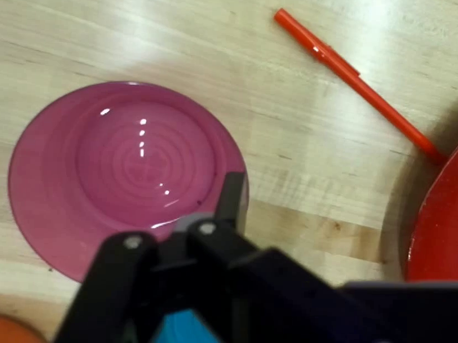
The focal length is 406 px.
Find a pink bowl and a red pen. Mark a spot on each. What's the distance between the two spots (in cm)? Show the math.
Pink bowl: pixel (145, 160), depth ≈ 24.8 cm
Red pen: pixel (354, 80), depth ≈ 24.9 cm
Offset across the image ≈ 13.7 cm
Depth offset = 24.9 − 24.8 = 0.1 cm
Distance = √(offset across the image² + depth offset²) = √(13.7² + 0.1²) = 13.7 cm
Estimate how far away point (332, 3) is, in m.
0.241
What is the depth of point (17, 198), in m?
0.242
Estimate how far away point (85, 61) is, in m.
0.233
